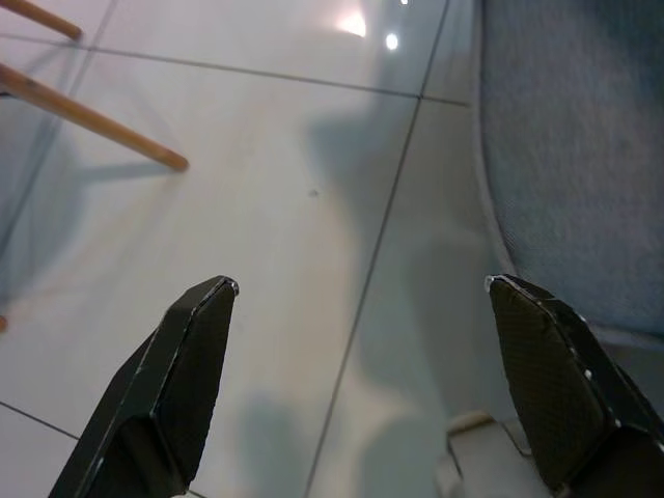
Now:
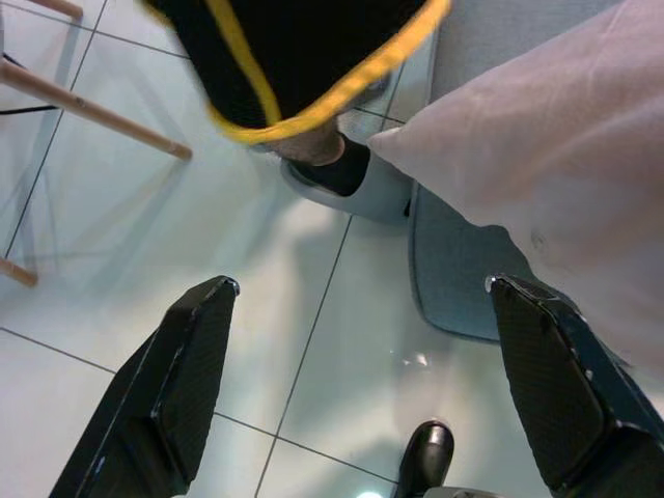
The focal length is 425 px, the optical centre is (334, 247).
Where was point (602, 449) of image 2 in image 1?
on the gripper
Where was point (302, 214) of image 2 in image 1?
[319, 218]
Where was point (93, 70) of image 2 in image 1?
[89, 87]
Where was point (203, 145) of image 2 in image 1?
[200, 153]
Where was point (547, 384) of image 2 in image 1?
on the gripper
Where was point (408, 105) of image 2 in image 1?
[444, 76]
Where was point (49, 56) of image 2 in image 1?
[46, 79]
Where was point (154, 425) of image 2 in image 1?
on the gripper
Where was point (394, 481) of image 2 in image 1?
out of view
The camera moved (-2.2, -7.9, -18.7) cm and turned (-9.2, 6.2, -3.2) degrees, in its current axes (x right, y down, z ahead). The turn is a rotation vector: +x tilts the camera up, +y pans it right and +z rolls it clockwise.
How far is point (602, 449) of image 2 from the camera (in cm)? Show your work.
In image 1: it moves with the camera, so can't triangulate
Depth: about 6.7 cm
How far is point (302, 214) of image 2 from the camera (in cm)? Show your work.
In image 1: (319, 218)
Lens distortion: small
With the camera's turn undone = (319, 218) rotated by (9.2, -6.2, 3.2) degrees = (275, 145)
Disparity in y = 145 - 214 = -69 px
Pixels from centre = 145 - 247 = -102 px
Depth = (focal length * move down - pixels from centre * move ahead) / disparity = (425 * (-7.9) - (-102) * (-18.7)) / (-69) = (-3357.5 - 1907.4) / (-69) = -5264.9 / (-69) = 76.3 cm
